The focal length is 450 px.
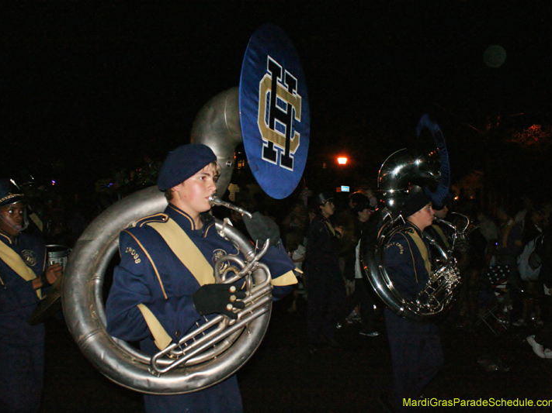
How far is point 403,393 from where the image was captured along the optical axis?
11.8 ft

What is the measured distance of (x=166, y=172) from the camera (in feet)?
7.20

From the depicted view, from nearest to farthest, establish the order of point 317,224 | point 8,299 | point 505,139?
point 8,299 → point 317,224 → point 505,139

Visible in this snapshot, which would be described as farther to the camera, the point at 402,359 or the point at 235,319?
the point at 402,359

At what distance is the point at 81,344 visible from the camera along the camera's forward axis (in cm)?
203

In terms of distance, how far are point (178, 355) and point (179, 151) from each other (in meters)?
0.95

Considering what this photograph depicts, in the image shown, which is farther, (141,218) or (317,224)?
(317,224)

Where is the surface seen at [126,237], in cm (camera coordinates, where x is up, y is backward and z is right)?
(-14, -208, -69)

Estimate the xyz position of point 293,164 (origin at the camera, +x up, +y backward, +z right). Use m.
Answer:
(0.24, -2.57, 0.10)

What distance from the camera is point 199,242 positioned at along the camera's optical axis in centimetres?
226

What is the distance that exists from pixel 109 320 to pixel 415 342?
2.54m

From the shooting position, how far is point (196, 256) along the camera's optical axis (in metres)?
2.19

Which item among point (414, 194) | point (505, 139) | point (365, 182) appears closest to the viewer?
point (414, 194)

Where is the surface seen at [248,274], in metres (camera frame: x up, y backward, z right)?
(-0.33, -2.19, -0.13)

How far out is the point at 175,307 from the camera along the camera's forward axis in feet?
6.39

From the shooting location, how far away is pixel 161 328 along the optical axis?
1929 millimetres

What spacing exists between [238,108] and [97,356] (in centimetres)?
132

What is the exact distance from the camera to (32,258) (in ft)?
11.6

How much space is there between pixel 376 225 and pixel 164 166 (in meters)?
2.19

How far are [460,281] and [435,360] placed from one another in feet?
2.30

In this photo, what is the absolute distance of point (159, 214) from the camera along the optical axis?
2258 millimetres

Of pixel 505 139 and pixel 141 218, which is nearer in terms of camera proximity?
pixel 141 218

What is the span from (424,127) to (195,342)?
3.11m
